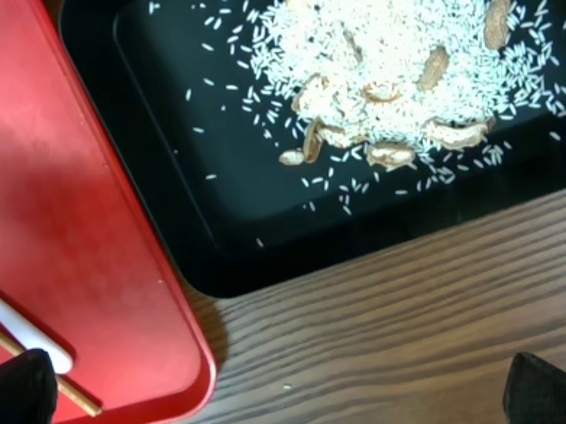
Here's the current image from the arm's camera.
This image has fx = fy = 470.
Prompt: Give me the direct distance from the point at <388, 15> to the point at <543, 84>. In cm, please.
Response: 9.2

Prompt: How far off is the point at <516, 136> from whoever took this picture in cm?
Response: 26.2

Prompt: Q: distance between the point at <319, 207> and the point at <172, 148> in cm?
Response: 9.7

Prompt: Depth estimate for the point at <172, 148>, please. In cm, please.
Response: 28.9

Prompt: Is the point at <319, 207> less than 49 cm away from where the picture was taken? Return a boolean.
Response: true

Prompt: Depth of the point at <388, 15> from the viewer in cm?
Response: 24.7

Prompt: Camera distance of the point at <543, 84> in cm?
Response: 25.1

